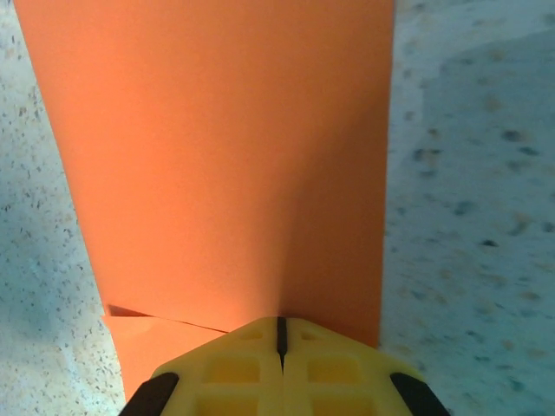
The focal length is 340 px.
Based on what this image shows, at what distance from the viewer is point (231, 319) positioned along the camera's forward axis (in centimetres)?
10.6

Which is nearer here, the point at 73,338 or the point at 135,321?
the point at 135,321

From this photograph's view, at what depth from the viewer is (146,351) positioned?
13.4cm

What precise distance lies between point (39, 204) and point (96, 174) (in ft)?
0.157

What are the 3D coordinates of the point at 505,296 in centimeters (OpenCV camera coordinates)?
(4.5, 1.7, 6.6)

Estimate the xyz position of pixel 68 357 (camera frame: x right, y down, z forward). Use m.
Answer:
(-0.108, 0.075, 0.172)

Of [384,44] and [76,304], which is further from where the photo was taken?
[76,304]

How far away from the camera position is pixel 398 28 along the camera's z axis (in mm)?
63

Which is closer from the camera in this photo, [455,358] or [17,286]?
[455,358]

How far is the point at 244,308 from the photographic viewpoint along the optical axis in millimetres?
102

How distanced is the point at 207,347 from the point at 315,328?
1.01 inches

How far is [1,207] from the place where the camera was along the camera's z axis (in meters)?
0.165

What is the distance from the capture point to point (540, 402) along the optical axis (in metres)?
0.068

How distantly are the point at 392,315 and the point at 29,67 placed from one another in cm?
14.7

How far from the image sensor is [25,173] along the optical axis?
5.70 inches

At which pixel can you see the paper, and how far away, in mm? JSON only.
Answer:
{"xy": [217, 156], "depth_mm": 91}

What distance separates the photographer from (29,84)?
0.413 ft

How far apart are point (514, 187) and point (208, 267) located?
80mm
